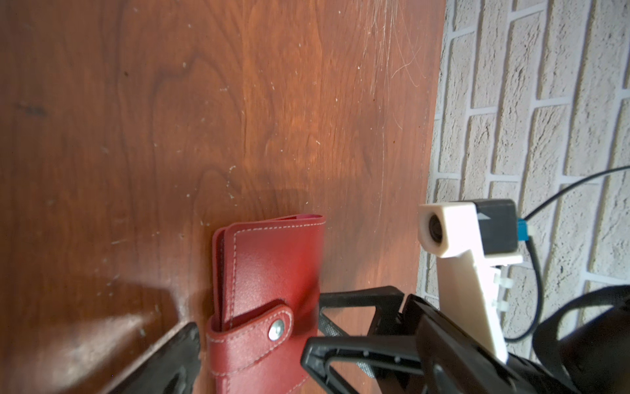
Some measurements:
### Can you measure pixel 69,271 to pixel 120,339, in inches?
1.2 inches

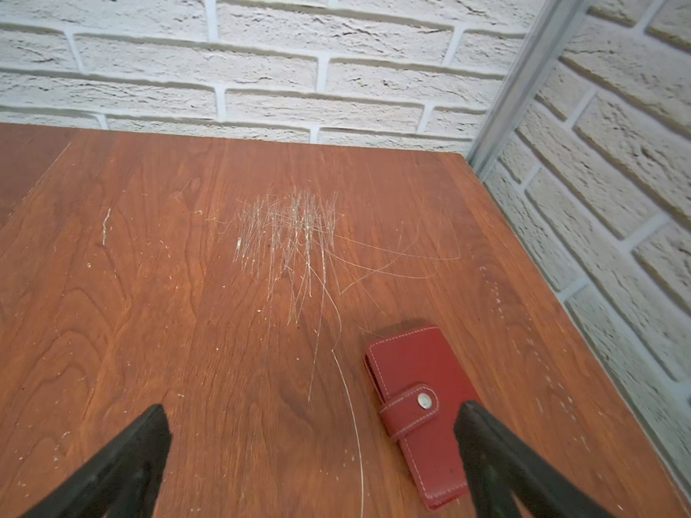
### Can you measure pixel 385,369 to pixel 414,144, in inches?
14.9 inches

